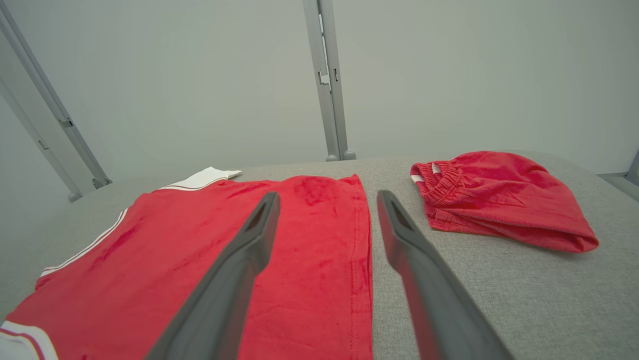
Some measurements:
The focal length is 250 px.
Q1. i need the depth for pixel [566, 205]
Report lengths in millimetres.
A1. It's about 233 millimeters away.

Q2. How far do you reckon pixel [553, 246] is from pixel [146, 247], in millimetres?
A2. 467 millimeters

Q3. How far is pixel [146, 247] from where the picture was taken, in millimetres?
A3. The camera is 325 millimeters from pixel [146, 247].

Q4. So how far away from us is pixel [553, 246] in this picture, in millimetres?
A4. Pixel [553, 246] sits about 226 millimeters away.

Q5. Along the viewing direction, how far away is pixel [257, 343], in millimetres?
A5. I'd estimate 202 millimeters.

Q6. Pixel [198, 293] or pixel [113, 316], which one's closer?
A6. Looks like pixel [198, 293].

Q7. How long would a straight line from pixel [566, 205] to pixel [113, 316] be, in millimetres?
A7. 471 millimeters

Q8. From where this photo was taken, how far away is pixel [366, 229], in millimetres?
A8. About 290 millimeters from the camera.

